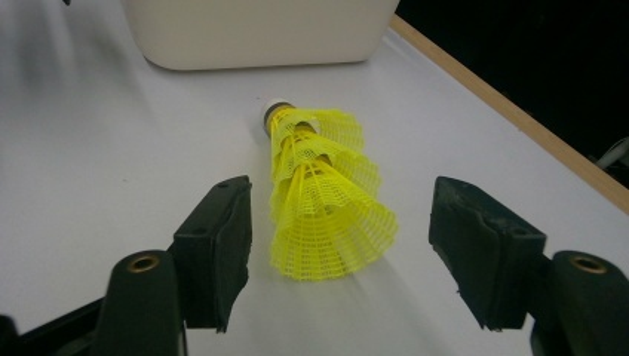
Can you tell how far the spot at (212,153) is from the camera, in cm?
approx. 21.9 centimeters
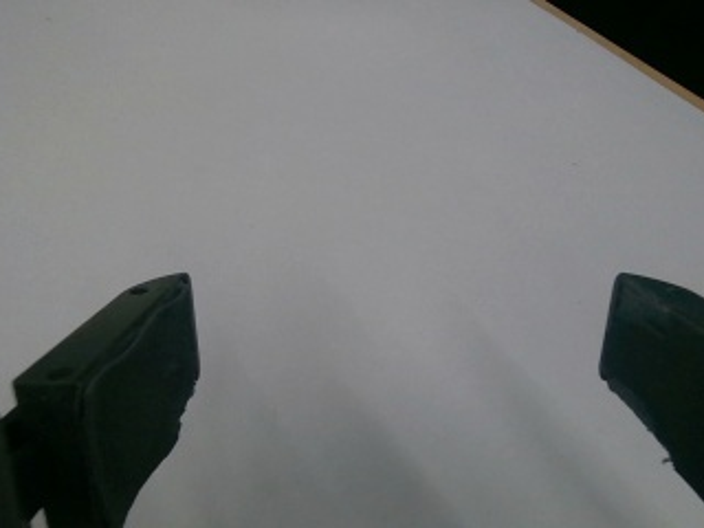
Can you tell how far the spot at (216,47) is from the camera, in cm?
approx. 23.5 centimeters
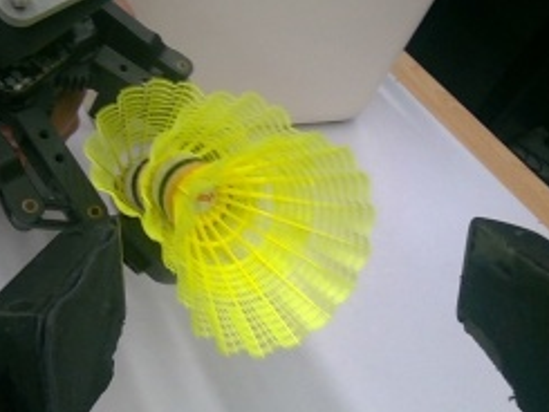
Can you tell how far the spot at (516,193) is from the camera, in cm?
approx. 47.2 centimeters
